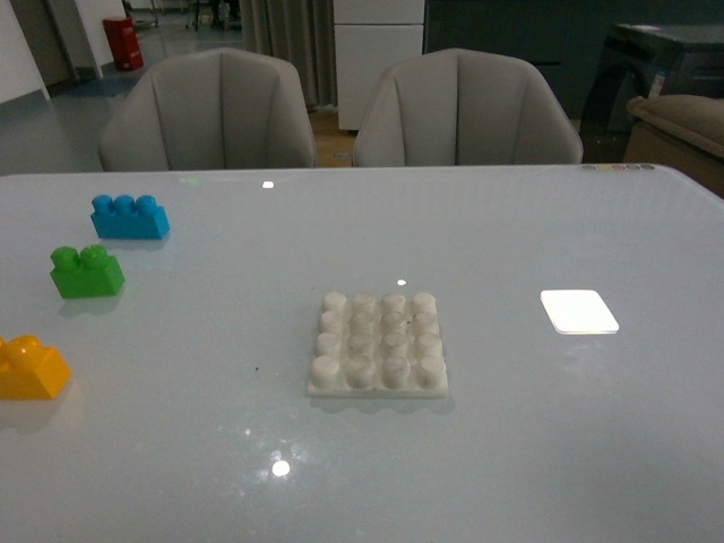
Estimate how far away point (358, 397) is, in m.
0.400
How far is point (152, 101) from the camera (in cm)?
96.9
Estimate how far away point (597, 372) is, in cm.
42.5
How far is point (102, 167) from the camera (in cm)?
95.6
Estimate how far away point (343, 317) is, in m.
0.459
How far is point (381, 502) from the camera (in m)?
0.328
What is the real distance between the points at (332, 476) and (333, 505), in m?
0.020
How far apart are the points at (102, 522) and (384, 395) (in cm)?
23.7
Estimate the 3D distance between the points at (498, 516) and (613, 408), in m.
0.155
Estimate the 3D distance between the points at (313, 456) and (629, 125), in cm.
189.9
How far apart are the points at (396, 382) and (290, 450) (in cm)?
10.7
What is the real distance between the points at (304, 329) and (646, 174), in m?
0.717
